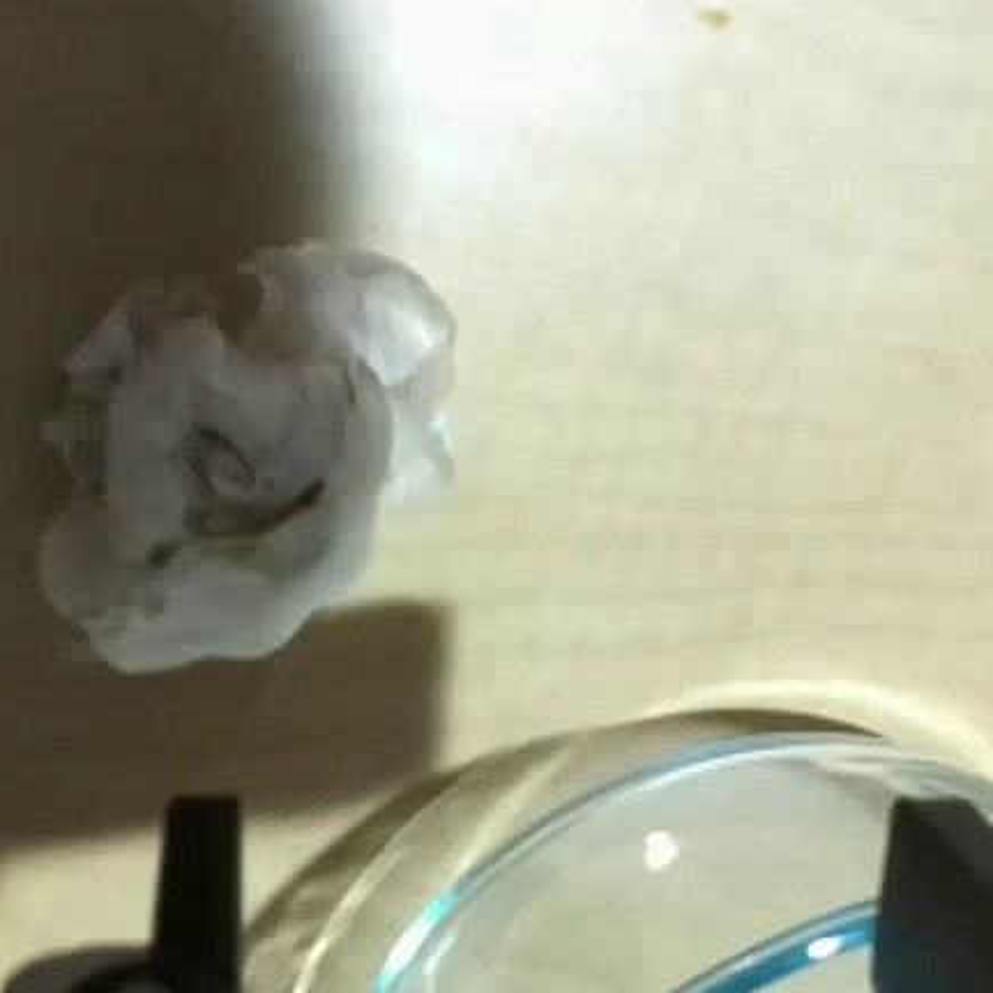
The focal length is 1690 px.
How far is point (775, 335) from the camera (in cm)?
24.6
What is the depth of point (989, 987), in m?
0.139
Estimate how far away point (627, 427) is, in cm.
24.8
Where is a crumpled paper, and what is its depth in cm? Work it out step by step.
Pixel: (252, 459)
Edge pixels: (241, 659), (249, 259)
Span in the image = sqrt((249 - 241)^2 + (659 - 259)^2) = 400 px
Real span: about 5.5 cm
Depth = focal length * real span / span in the image = 1690 * 5.5 / 400 = 23.2 cm
